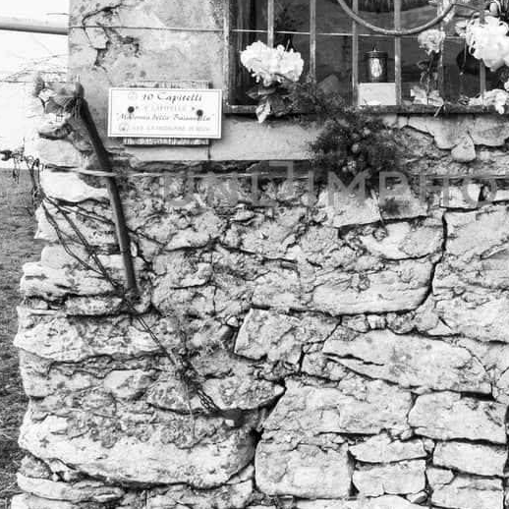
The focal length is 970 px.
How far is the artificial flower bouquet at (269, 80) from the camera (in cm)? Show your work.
Endpoints: (260, 41), (260, 123)
True span ≈ 32.3 cm
Span in pixels = 123 − 41 = 82 px
Depth = focal length × true span / span in pixels = 970 × 32.3 / 82 = 382.1 cm
